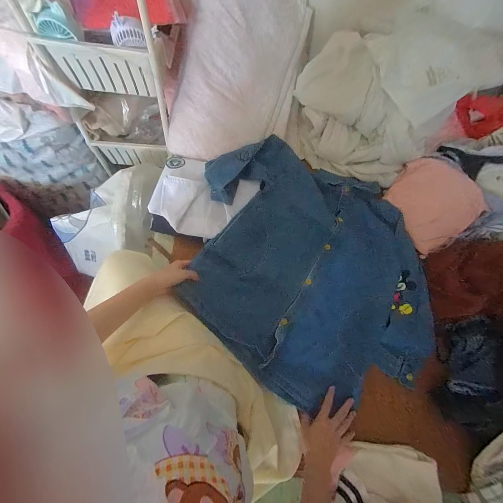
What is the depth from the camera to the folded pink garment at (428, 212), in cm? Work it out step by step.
Edges: (408, 162), (456, 238)
Actual size parallel to the image plane ≈ 26.5 cm
Size in the image = √((456 - 408)² + (238 - 162)²) = 90 px
Focal length ≈ 240 px
Distance from the camera = focal length · actual size / size in the image = 240 · 26.5 / 90 = 70.7 cm
